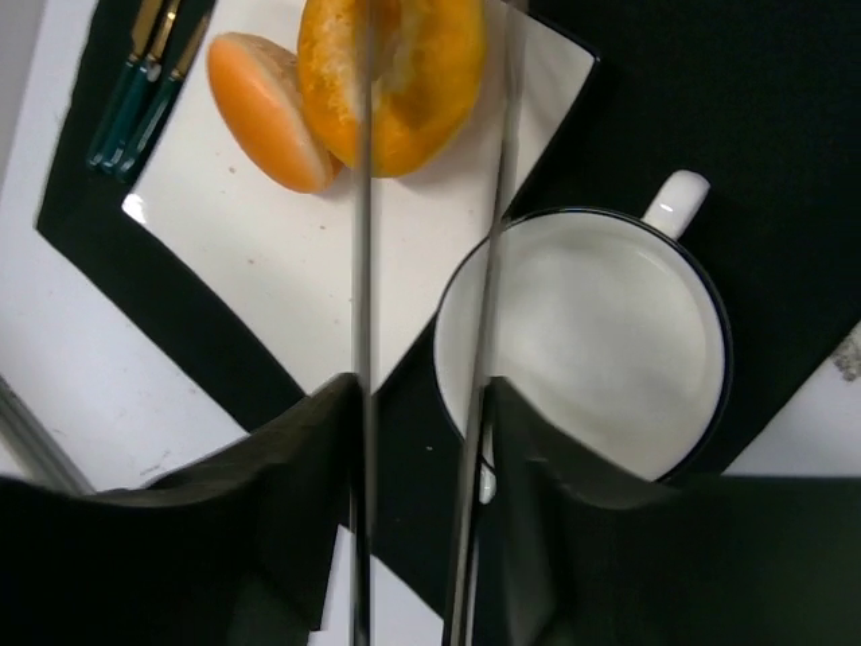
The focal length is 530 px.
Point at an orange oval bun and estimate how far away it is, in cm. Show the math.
Location: (252, 73)
Opposite edges: (236, 34), (302, 191)
Span in the image = √((302 − 236)² + (191 − 34)²) = 170 px
Physical span ≈ 7.5 cm
Depth = focal length × physical span / span in the image = 530 × 7.5 / 170 = 23.4 cm
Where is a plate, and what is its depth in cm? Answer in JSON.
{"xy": [271, 248], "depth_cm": 29.6}
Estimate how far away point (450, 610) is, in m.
0.27
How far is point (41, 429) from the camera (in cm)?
45.0
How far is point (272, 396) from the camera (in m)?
0.31
